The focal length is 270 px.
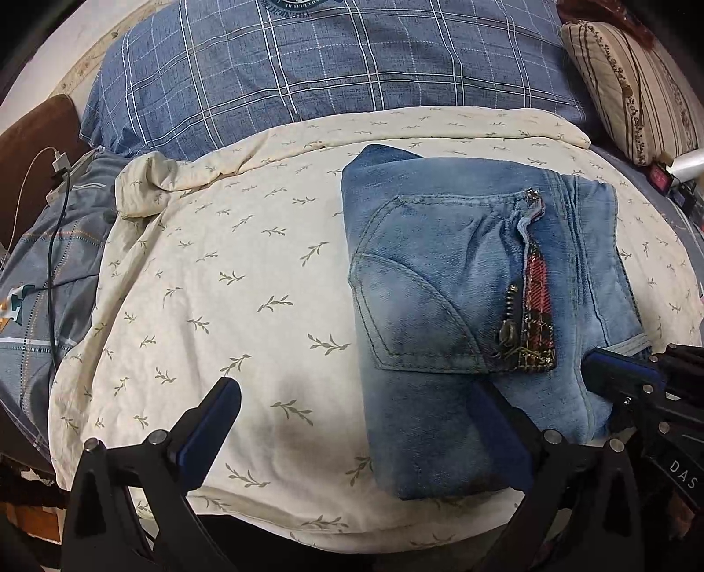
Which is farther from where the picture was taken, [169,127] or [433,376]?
[169,127]

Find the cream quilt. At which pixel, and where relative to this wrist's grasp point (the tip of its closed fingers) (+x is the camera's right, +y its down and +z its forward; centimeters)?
(220, 286), offset (-10.5, -4.8, 7.1)

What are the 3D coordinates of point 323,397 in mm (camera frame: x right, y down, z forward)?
(-16, 54, 147)

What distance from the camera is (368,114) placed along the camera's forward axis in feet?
1.181

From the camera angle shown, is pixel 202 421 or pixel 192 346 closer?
pixel 202 421

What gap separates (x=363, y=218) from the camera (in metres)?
0.152

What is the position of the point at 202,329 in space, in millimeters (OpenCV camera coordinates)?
(-112, 20, 182)

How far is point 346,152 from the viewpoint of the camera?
295 mm

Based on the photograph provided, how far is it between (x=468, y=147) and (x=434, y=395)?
30.2 centimetres

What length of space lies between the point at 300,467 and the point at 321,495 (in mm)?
20

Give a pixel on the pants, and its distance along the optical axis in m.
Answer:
(475,317), 0.104 m

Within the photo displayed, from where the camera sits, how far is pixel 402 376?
113mm

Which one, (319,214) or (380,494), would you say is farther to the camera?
(319,214)

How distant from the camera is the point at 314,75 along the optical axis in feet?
1.062

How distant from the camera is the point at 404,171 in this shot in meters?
0.153

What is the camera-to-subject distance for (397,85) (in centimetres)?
33.8

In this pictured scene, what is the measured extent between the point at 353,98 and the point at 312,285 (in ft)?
1.203

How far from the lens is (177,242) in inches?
10.05

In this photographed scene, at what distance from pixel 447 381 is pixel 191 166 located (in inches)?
18.45
